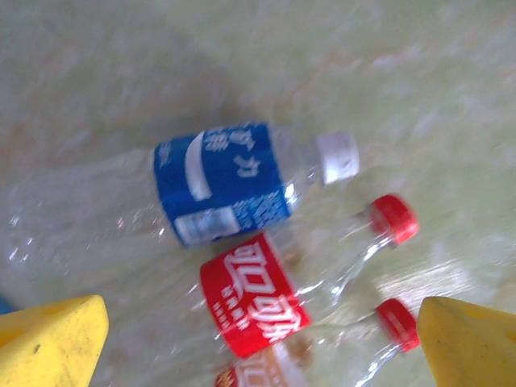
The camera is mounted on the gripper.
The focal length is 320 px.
> Compared with the jaws, is the blue-labelled bottle seen at <222, 181> on the left or the right?
left
> Tell me the gap between the fingertips and the red-labelled bottle seen at <254, 294>.
76 mm
